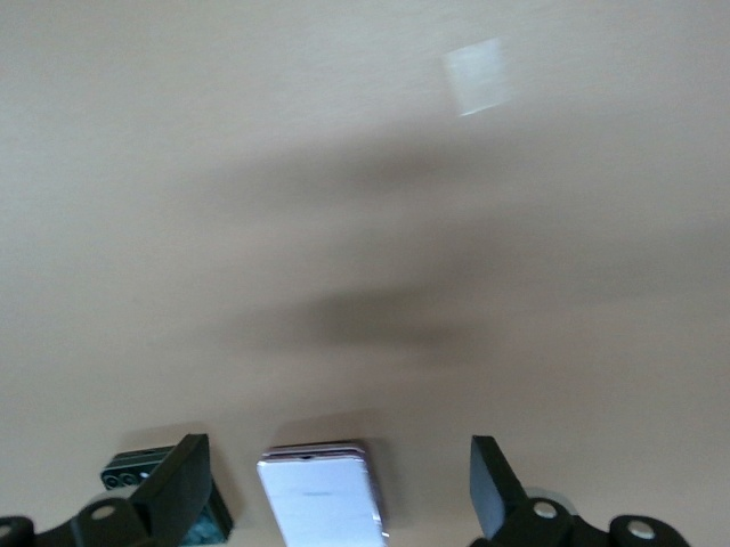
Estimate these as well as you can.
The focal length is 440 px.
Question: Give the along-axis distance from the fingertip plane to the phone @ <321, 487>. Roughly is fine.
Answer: ~13 cm

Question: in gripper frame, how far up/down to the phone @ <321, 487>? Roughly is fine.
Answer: down 9 cm

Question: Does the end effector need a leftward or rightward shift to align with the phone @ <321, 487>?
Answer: left

